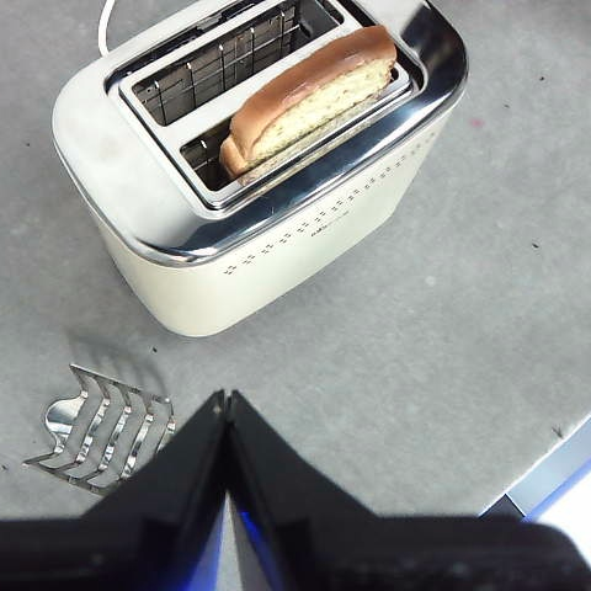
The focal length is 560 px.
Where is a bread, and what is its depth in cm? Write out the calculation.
Location: (349, 70)
Edges: (220, 146), (393, 44)
Size in pixels = √((393 − 220)² + (146 − 44)²) = 201 px
Actual size ≈ 10.8 cm
Depth = focal length × actual size ÷ size in pixels = 560 × 10.8 ÷ 201 = 30.1 cm
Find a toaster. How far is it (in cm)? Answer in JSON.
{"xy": [207, 245], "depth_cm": 30.2}
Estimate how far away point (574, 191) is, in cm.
51.1
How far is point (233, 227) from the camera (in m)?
0.305
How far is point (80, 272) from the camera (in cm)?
49.3
